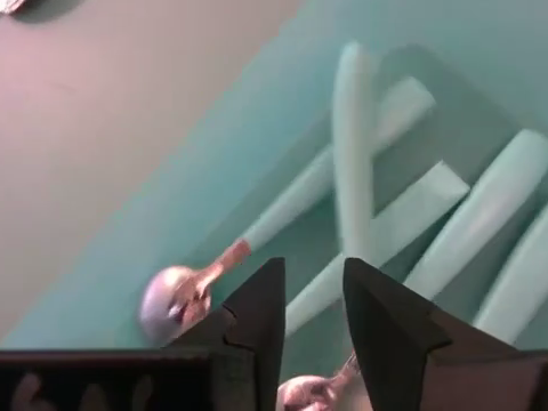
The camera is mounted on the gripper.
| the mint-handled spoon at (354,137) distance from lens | 7 inches. |
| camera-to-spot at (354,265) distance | 4 inches. |
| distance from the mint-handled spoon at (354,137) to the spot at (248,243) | 3 inches. |
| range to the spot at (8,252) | 10 inches. |
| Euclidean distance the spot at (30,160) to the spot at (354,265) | 10 inches. |
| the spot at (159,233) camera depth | 9 inches. |
